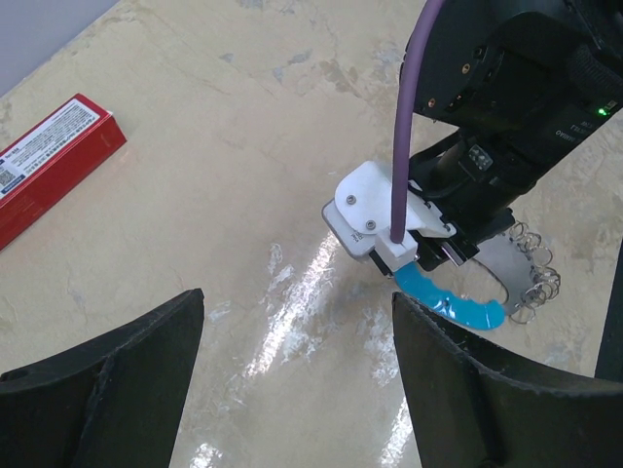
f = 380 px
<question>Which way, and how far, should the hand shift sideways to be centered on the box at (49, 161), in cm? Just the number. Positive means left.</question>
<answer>24.8</answer>
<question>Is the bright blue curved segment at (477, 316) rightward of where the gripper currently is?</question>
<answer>yes</answer>
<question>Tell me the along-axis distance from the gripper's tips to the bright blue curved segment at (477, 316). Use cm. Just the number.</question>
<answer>10.8</answer>
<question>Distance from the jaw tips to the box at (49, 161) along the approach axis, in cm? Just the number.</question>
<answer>21.5</answer>
